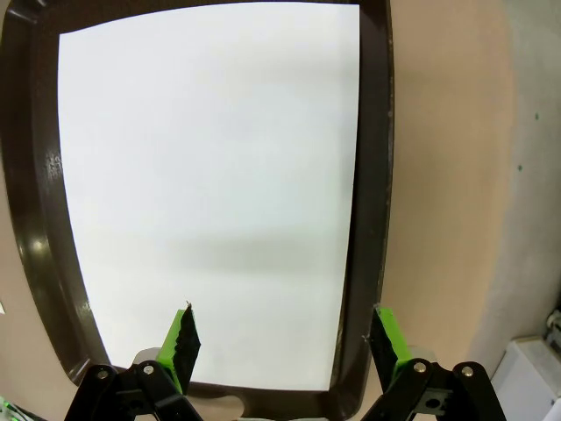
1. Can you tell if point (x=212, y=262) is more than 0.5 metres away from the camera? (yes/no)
No
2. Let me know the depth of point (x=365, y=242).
Around 0.195 metres
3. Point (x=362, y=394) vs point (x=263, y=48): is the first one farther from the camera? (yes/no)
Yes
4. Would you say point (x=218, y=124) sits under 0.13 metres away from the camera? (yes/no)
No
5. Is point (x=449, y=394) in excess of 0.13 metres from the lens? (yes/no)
No
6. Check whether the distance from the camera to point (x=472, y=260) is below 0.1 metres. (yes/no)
No
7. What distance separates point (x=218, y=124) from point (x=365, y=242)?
Around 0.117 metres
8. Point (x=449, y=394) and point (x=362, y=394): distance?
Around 0.156 metres
